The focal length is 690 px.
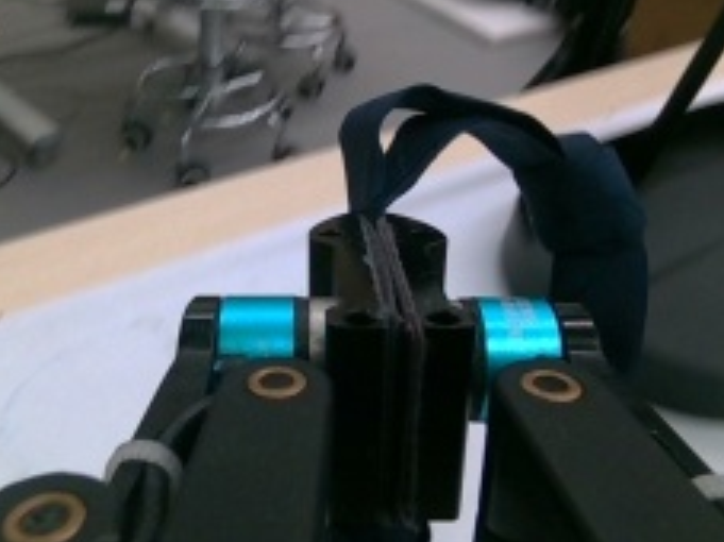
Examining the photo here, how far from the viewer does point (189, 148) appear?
1.533m

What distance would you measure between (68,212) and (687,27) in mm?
1709

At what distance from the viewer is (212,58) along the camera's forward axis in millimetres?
1438

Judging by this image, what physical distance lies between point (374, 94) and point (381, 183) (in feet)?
5.932

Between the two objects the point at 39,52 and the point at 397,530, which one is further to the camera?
the point at 39,52

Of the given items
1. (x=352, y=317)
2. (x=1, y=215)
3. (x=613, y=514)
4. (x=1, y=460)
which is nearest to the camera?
(x=613, y=514)

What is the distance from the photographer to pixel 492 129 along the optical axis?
0.116 m

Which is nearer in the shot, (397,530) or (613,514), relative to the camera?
(613,514)

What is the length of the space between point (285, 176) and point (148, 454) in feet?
1.191

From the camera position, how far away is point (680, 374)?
280 millimetres

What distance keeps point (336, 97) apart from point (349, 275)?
1.779 m

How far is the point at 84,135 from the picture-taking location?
1.544m

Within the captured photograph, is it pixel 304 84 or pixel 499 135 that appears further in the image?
pixel 304 84

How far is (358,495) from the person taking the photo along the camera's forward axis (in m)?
0.086

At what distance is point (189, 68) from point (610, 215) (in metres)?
1.642

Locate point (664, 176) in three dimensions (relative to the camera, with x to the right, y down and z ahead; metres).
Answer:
(0.185, -0.058, 0.438)

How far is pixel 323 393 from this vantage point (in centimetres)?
6.9

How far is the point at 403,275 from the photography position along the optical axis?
9.4 centimetres

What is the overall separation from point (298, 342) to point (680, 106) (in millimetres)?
365

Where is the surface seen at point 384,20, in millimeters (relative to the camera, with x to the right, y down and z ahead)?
(70, -819, 2244)

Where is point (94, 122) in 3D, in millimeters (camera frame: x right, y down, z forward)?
(-638, -353, 1587)

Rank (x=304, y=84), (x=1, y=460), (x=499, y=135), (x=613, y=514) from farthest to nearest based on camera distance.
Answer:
(x=304, y=84)
(x=1, y=460)
(x=499, y=135)
(x=613, y=514)

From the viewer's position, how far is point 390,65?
2.002 m
